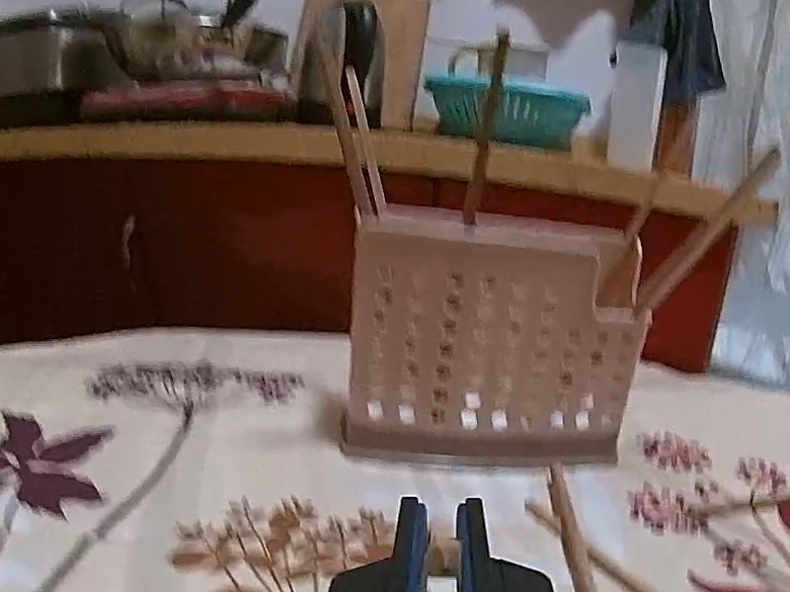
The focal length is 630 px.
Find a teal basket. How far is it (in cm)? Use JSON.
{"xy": [535, 115], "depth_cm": 93.8}
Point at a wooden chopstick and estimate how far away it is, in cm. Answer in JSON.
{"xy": [541, 513], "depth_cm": 34.4}
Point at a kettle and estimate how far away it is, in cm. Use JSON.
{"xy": [349, 37], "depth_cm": 89.0}
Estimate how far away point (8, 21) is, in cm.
77.6
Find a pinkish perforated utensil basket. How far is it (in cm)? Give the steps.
Pixel: (490, 348)
Opposite edges: (351, 328), (640, 350)
Span in pixels = sqrt((640 - 351)**2 + (350 - 328)**2) = 290 px
Physical span ~ 17.7 cm
Depth = focal length * physical span / span in pixels = 630 * 17.7 / 290 = 38.5 cm
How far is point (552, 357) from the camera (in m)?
0.367
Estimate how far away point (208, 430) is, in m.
0.386
